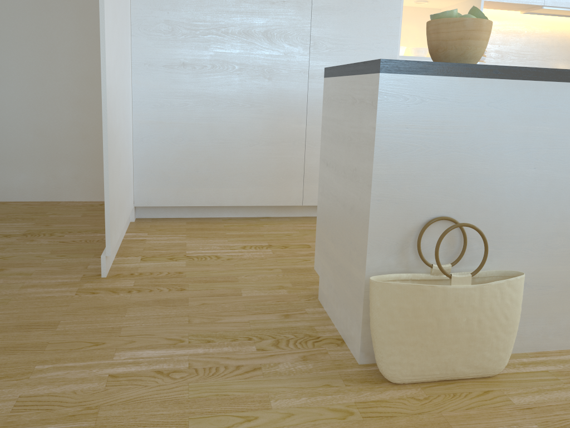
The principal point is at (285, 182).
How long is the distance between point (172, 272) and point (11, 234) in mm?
1138

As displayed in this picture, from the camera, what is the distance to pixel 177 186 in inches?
124

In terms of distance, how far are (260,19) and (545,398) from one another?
8.15ft

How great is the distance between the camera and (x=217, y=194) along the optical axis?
3.21 meters

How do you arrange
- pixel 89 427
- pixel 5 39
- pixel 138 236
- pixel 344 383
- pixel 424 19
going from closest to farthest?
pixel 89 427 → pixel 344 383 → pixel 138 236 → pixel 5 39 → pixel 424 19

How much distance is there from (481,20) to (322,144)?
76 cm

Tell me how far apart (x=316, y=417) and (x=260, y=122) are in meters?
2.14

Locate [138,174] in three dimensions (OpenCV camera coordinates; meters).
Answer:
(-0.92, -0.05, 3.09)

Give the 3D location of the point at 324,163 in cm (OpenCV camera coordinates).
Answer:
(16, -8, 198)

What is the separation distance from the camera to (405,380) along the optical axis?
1.46 metres

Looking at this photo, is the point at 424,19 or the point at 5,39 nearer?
the point at 5,39

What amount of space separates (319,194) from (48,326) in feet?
3.70

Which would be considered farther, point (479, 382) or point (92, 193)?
point (92, 193)

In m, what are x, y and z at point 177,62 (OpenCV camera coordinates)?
(-0.66, -0.74, 3.02)

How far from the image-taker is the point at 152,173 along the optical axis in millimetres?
3108

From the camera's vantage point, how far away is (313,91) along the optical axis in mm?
3208

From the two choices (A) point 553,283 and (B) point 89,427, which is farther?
(A) point 553,283

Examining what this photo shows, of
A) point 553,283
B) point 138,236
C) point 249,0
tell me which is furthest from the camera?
point 249,0

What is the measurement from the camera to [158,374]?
58.1 inches

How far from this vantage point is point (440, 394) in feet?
4.69

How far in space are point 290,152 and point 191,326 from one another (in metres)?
1.68

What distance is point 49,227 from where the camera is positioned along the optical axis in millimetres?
2941

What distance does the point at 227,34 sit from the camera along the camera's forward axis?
3.04 meters
